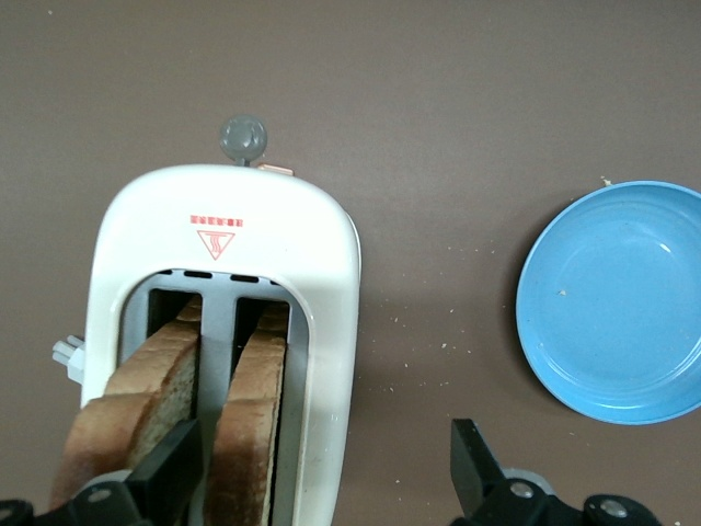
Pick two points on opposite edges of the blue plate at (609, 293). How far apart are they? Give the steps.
Real span ≈ 19.3 cm
Edges: (608, 186), (608, 421)
Span in pixels = 421 - 186 = 235 px
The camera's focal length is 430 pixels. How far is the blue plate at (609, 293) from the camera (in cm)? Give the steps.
Distance = focal length * real span / span in pixels = 430 * 19.3 / 235 = 35.3 cm
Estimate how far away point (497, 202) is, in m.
0.355
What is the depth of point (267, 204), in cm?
19.3
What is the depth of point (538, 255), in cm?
34.2
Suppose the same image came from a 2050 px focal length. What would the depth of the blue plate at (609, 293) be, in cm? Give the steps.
Distance = focal length * real span / span in pixels = 2050 * 19.3 / 235 = 168.4 cm
